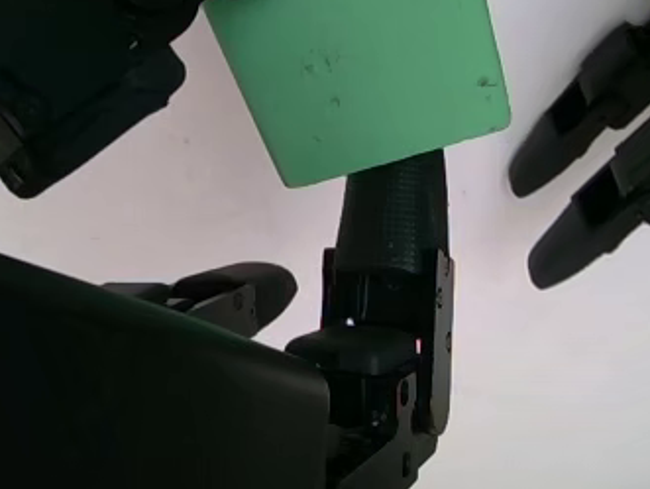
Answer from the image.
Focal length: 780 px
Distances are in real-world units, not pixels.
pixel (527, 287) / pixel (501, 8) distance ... 7.2 inches
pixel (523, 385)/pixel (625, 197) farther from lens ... pixel (523, 385)
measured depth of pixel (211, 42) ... 12.5 inches
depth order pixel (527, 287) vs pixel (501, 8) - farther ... pixel (527, 287)
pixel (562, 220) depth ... 12.2 inches
